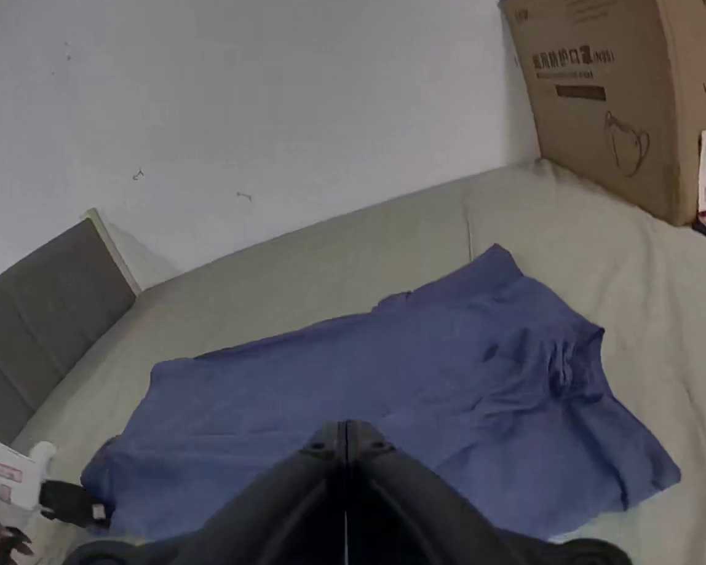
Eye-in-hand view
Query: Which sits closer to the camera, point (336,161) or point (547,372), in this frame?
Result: Point (547,372)
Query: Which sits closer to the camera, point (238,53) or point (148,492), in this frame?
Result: Point (148,492)
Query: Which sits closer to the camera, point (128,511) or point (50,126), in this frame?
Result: Point (128,511)
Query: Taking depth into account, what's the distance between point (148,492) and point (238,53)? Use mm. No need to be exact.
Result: 1042 mm
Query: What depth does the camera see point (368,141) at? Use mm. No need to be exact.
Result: 948 mm
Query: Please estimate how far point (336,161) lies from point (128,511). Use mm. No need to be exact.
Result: 950 mm
